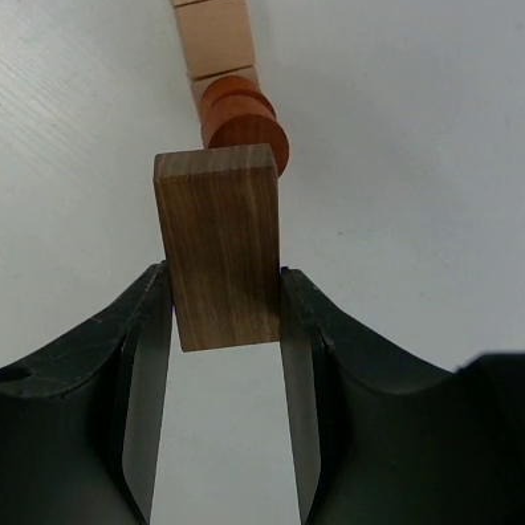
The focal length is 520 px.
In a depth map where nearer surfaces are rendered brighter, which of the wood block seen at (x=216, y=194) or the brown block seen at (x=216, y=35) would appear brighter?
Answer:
The wood block.
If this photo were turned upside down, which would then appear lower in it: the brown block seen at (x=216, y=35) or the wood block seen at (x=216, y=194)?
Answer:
The brown block.
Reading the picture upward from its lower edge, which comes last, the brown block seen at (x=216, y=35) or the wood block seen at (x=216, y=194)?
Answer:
The brown block.
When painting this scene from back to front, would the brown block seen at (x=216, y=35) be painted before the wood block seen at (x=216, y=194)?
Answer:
Yes.
